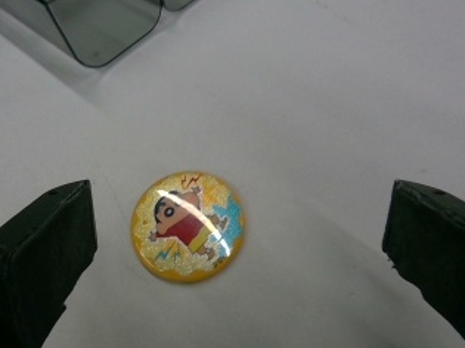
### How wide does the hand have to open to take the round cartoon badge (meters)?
About 0.042 meters.

